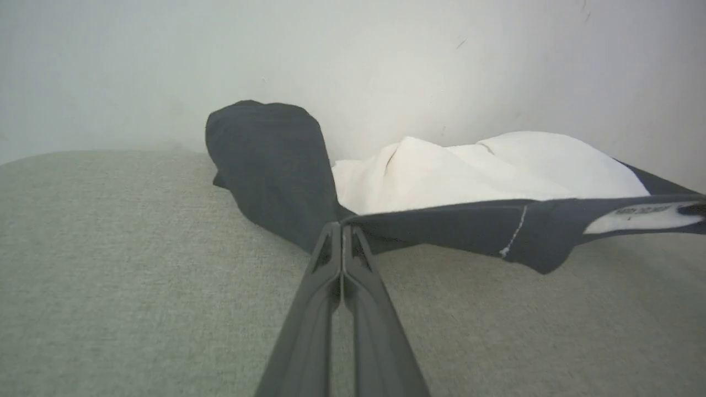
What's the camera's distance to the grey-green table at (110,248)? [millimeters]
185

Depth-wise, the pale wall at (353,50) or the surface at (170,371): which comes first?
surface at (170,371)

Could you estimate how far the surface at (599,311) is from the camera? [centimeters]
19.1

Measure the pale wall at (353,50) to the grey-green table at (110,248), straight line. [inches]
13.3

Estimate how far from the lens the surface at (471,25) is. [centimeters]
35.4

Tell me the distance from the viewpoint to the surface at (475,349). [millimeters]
157

